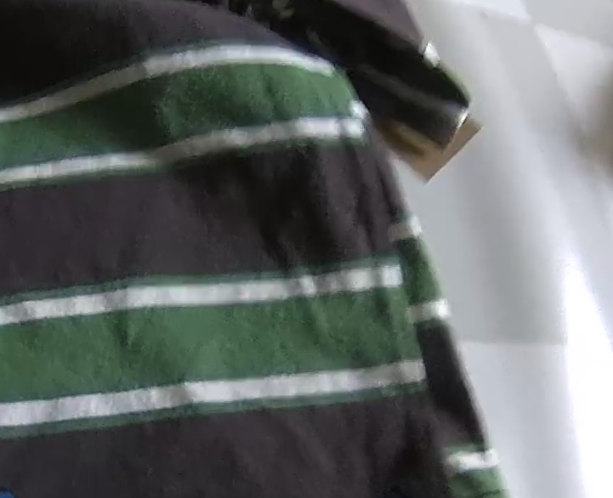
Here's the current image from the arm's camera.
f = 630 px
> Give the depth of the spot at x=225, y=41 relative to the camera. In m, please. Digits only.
0.209
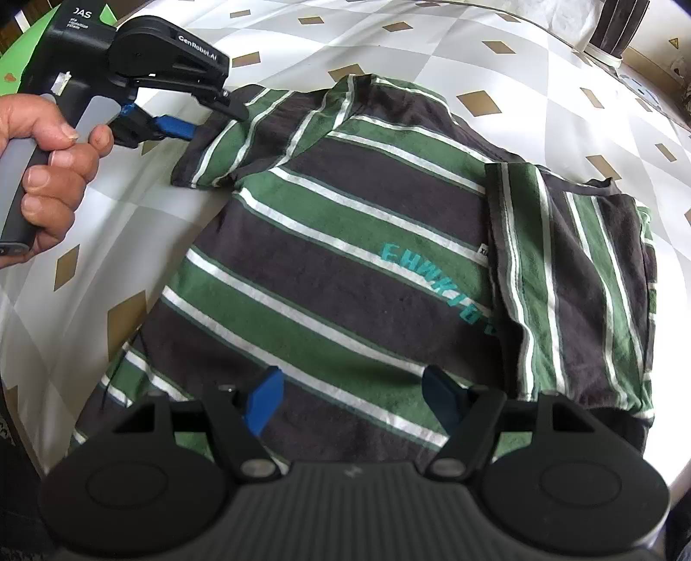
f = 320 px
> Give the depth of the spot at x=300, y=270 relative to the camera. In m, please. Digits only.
0.198
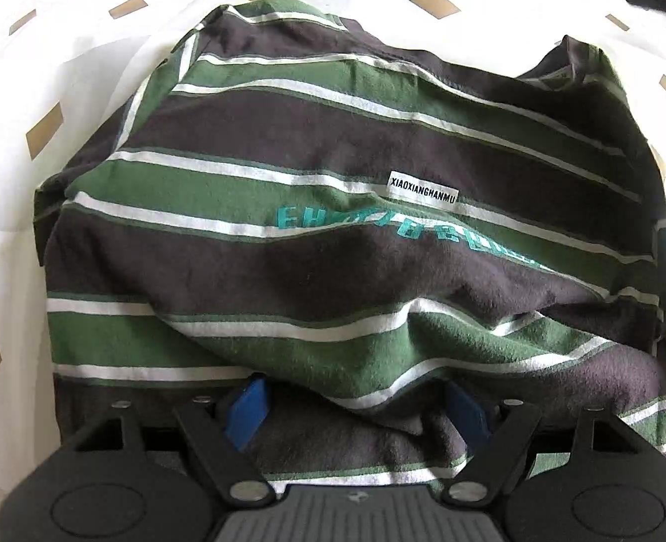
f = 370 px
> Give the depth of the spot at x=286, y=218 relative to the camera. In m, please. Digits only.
0.167
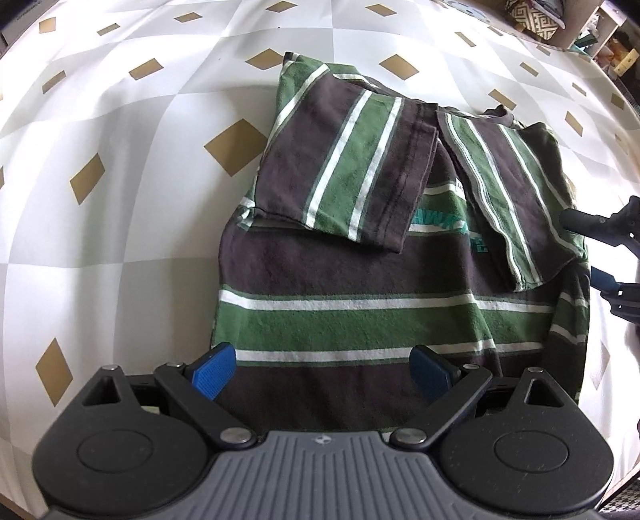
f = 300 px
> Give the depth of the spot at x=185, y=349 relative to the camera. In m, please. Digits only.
0.169
